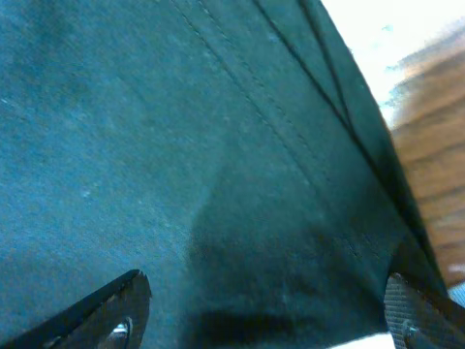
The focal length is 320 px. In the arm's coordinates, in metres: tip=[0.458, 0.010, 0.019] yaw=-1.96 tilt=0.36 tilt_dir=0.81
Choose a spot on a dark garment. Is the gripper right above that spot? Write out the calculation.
Dark garment: pixel (177, 154)
Where the gripper would land: (284, 255)
Offset right in the image: about -0.040 m
Offset up in the image: about 0.034 m
Image right, in the arm's axes = (cos(yaw), sin(yaw)) = (cos(-1.96), sin(-1.96)) = (-0.379, -0.925)
Image up, in the arm's axes = (-sin(yaw), cos(yaw)) = (0.925, -0.379)
Move = offset right * image right + offset up * image up = -0.040 * (-0.379, -0.925) + 0.034 * (0.925, -0.379) = (0.047, 0.024) m
Target = tip + move = (0.458, 0.010) + (0.047, 0.024) = (0.505, 0.034) m
Distance to move = sqrt(0.047^2 + 0.024^2) = 0.053 m
Lined up (within 0.02 m)? 0.053 >= 0.02, so no
